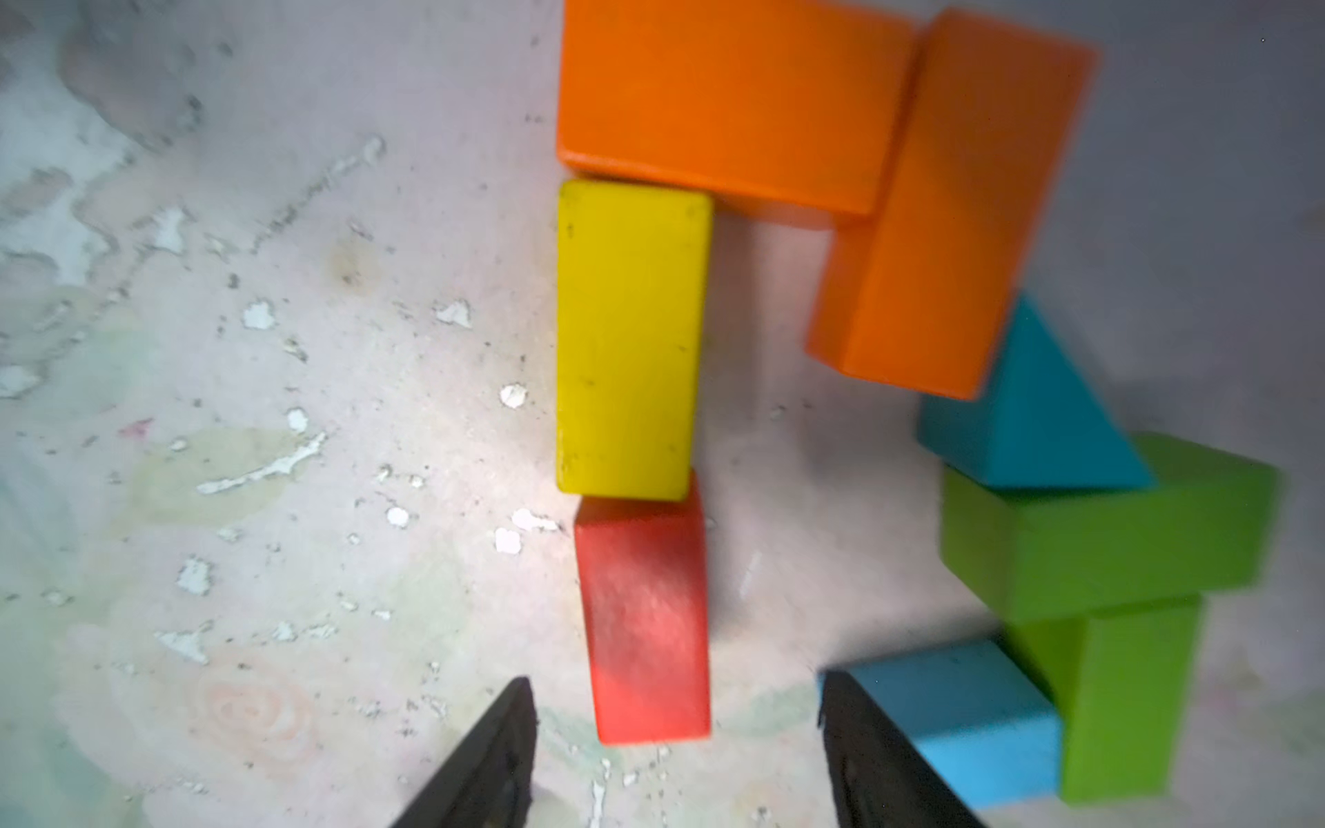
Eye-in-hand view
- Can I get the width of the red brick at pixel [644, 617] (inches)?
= 1.1
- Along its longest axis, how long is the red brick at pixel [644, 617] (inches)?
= 2.4
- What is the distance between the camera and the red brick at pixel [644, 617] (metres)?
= 0.109
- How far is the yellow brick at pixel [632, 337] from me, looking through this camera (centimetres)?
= 9.3
